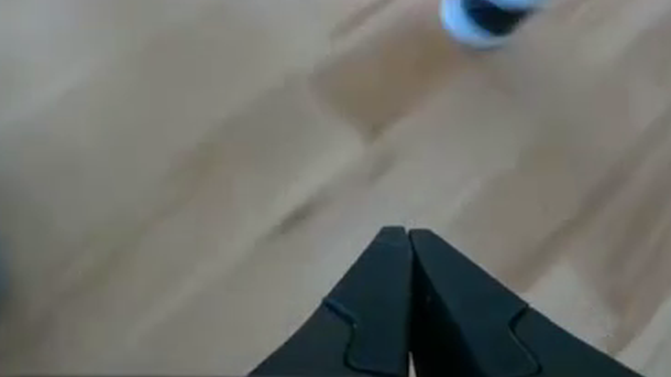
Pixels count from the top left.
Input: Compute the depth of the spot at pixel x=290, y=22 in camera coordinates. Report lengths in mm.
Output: Roughly 252 mm.
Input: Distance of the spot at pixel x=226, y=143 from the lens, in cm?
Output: The camera is 23.1 cm from the spot at pixel x=226, y=143.
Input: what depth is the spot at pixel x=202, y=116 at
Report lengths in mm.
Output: About 232 mm from the camera.
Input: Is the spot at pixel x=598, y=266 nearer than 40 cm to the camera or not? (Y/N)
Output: Y.
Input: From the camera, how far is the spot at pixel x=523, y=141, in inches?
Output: Around 10.3 in.
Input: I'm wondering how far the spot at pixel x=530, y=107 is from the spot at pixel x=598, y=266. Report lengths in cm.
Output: The distance is about 7.6 cm.
